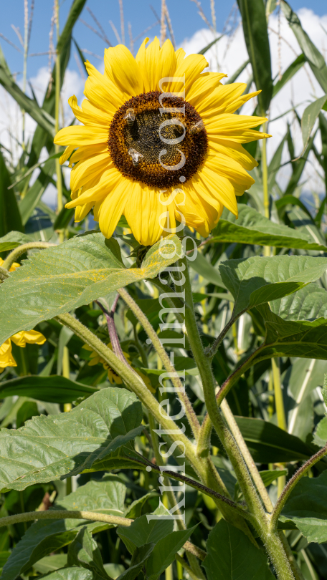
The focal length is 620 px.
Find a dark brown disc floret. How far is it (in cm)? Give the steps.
Pixel: (157, 140)
Opposite edges: (111, 124), (204, 156)
Size in pixels = √((204 - 111)² + (156 - 124)²) = 98 px
True size ≈ 9.3 cm
Depth = focal length · true size / size in pixels = 620 · 9.3 / 98 = 58.8 cm
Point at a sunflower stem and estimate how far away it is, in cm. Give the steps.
Pixel: (164, 359)
Opposite edges: (122, 288), (198, 429)
Size in pixels = √((198 - 122)² + (429 - 288)²) = 160 px
True size ≈ 15.9 cm
Depth = focal length · true size / size in pixels = 620 · 15.9 / 160 = 61.6 cm
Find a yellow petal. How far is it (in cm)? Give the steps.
Pixel: (235, 127)
Opposite edges: (206, 126), (270, 135)
Size in pixels = √((270 - 206)² + (135 - 126)²) = 65 px
True size ≈ 6.0 cm
Depth = focal length · true size / size in pixels = 620 · 6.0 / 65 = 57.2 cm
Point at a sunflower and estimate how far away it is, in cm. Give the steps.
Pixel: (158, 142)
Opposite edges: (80, 220), (222, 74)
Size in pixels = √((222 - 80)² + (220 - 74)²) = 204 px
True size ≈ 19.1 cm
Depth = focal length · true size / size in pixels = 620 · 19.1 / 204 = 58.0 cm
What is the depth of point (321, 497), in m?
0.62
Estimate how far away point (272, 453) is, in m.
0.88
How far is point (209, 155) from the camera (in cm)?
58.7
